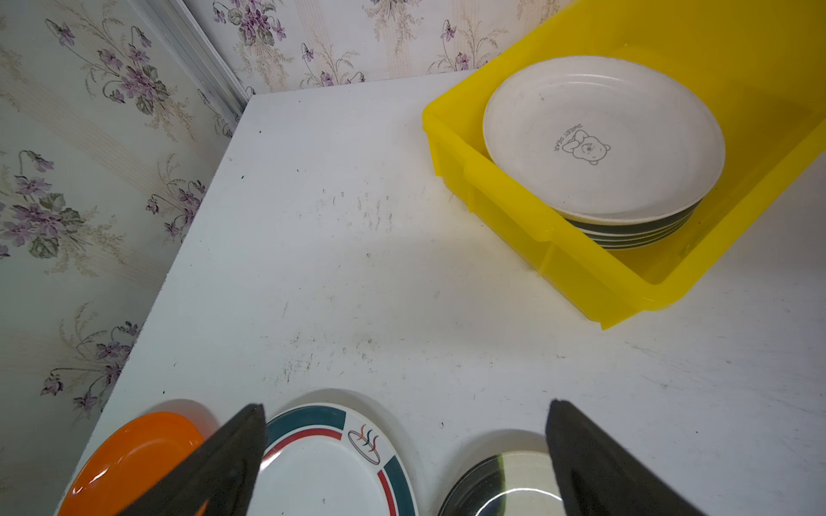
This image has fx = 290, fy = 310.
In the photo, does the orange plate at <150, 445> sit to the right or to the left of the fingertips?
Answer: Left
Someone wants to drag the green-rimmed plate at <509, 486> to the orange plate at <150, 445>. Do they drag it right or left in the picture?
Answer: Left
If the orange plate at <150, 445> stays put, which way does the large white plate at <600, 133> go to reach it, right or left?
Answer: Left
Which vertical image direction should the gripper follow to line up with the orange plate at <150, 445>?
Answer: Down
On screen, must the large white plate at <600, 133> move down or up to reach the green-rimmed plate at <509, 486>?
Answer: Down
